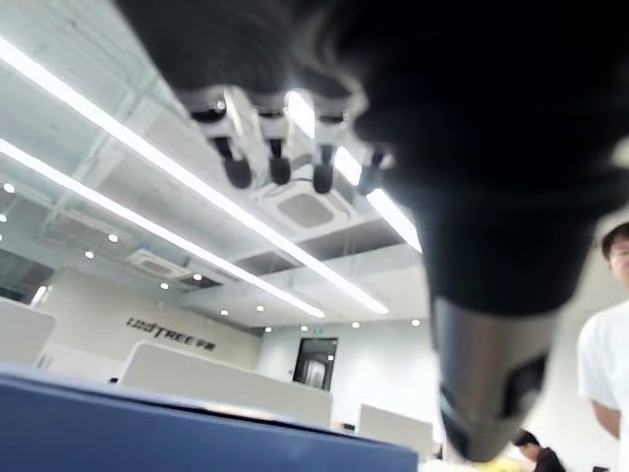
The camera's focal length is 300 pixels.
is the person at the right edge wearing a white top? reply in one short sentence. yes, they're wearing a white top.
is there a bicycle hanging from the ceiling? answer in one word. no
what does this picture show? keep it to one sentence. a tilted view of a bright office with long strip lights on the ceiling, low white partitions, and a dark robot hand or gripper blocking much of the top right.
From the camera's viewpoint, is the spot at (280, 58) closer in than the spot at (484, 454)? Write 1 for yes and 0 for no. 1
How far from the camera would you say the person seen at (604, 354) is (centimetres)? 88.7 cm.
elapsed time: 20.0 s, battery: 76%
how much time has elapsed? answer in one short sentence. 20.0 s have elapsed.
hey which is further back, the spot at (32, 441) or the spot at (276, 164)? The spot at (276, 164).
